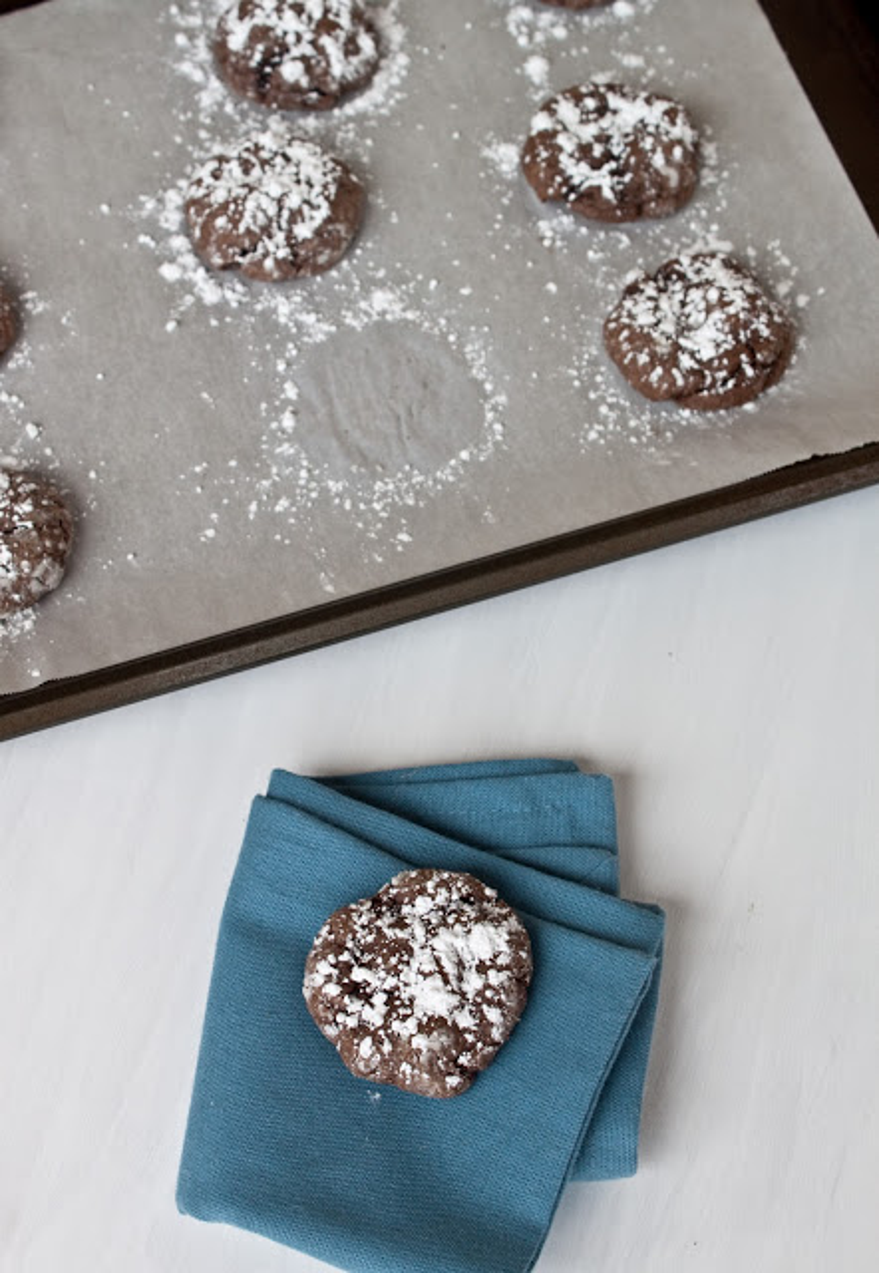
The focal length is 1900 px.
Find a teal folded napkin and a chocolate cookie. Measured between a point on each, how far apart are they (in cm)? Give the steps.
Teal folded napkin: pixel (384, 1134), depth ≈ 55.0 cm
Chocolate cookie: pixel (420, 981), depth ≈ 54.4 cm
Gap in the image plane ≈ 4.7 cm
Depth gap = 55.0 - 54.4 = 0.6 cm
Distance = sqrt(gap in the image plane^2 + depth gap^2) = sqrt(4.7^2 + 0.6^2) = 4.7 cm
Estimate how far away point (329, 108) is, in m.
0.672
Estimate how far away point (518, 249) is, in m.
0.655
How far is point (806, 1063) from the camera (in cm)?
57.0
